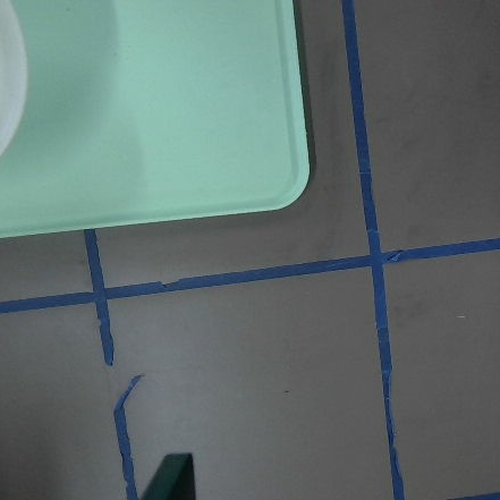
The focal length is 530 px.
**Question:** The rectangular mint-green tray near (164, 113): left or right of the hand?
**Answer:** Horizontally, the rectangular mint-green tray near (164, 113) is offset from the gripper to the left.

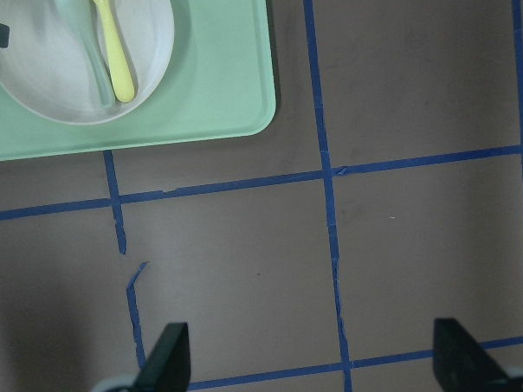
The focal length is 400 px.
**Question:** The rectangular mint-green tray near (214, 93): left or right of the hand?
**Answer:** Horizontally, the rectangular mint-green tray near (214, 93) is offset from the gripper to the left.

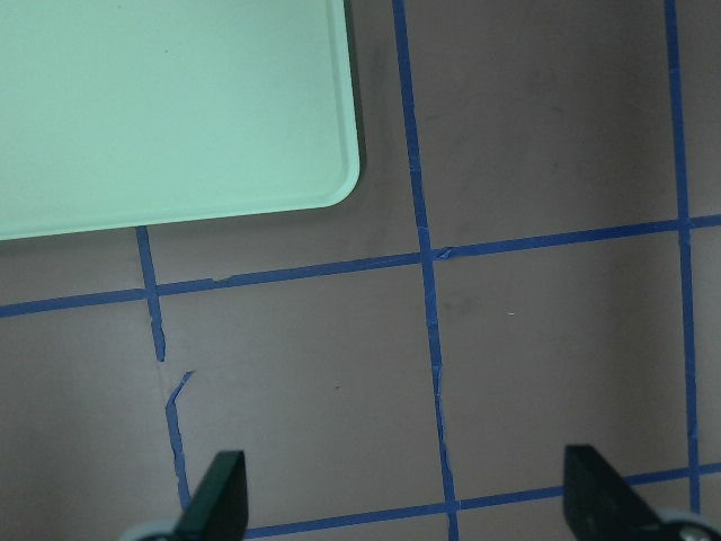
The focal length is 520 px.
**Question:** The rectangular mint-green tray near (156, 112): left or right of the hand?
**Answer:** Horizontally, the rectangular mint-green tray near (156, 112) is offset from the gripper to the left.

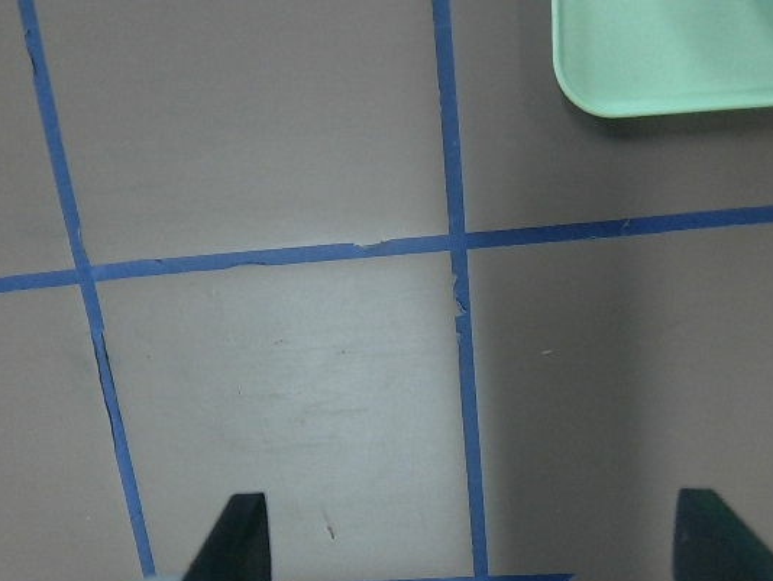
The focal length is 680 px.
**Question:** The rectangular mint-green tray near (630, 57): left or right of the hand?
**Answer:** Horizontally, the rectangular mint-green tray near (630, 57) is offset from the gripper to the right.

